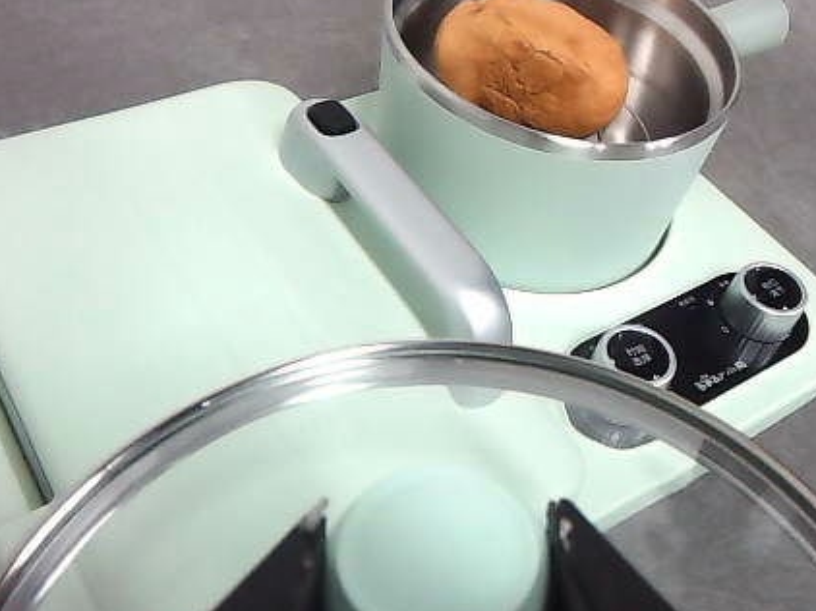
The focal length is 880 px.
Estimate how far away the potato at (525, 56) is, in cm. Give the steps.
True span ~ 8.8 cm
Endpoints: (441, 23), (628, 98)
Apparent span = sqrt((628 - 441)**2 + (98 - 23)**2) = 201 px
Distance from the camera = focal length * true span / apparent span = 880 * 8.8 / 201 = 38.5 cm
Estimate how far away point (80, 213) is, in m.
0.35
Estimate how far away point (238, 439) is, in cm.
18.8
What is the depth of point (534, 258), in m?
0.38
